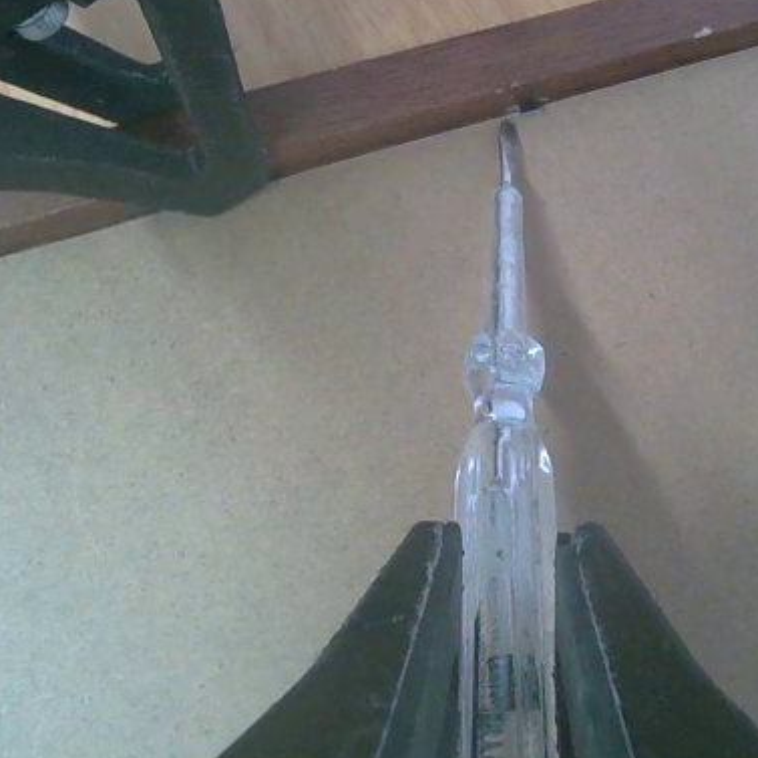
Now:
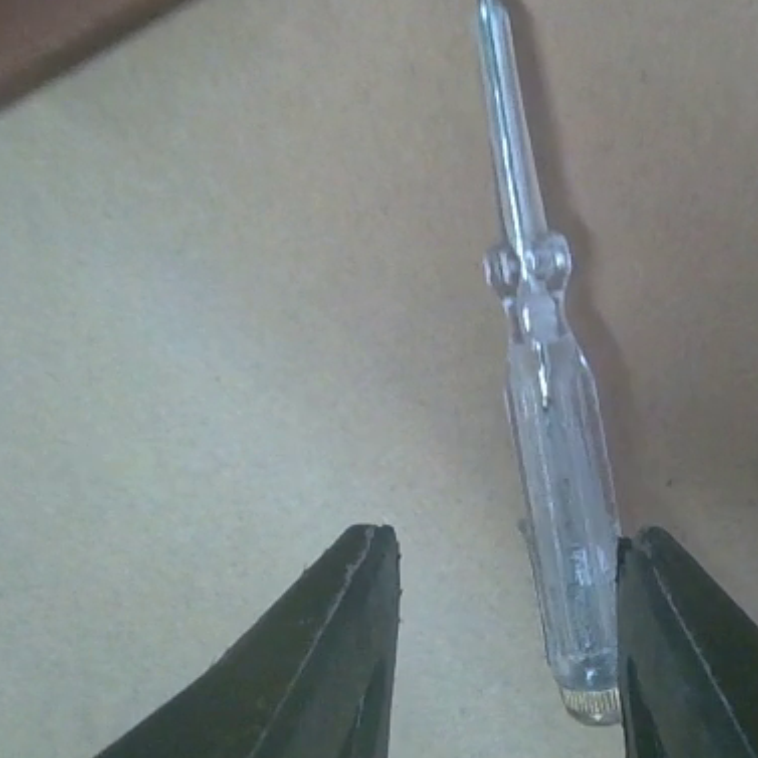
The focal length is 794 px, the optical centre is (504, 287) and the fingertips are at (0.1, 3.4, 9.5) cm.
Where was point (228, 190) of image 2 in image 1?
[275, 334]
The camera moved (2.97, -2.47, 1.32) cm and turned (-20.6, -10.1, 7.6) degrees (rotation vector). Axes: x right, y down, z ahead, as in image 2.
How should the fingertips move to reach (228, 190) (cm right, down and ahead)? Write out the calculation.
In image 1: (275, 334)
Lens distortion: small
Corrected for the turn = (275, 334) rotated by (20.6, 10.1, -7.6) degrees = (405, 66)
Parallax in x = 405 - 228 = 177 px
Pixels from centre = 405 - 504 = -99 px
Depth = (focal length × move right - pixels from centre × move ahead) / parallax = (794 × 2.97 - (-99) × 1.32) / 177 = (2358.18 - (-130.68)) / 177 = 2488.86 / 177 = 14.1 cm
Right of the camera = (x - centre x) × depth / focal length = (228 - 504) × 14.1 / 794 = -4.9 cm
Down from the camera = (y - centre y) × depth / focal length = (190 - 287) × 14.1 / 794 = -1.7 cm
From the fingertips = (right, down, depth) - fingertips = (-4.9, -1.7, 14.1) - (0.1, 3.4, 9.5) = (-5.0, -5.1, 4.6) cm
Between the fingers? no
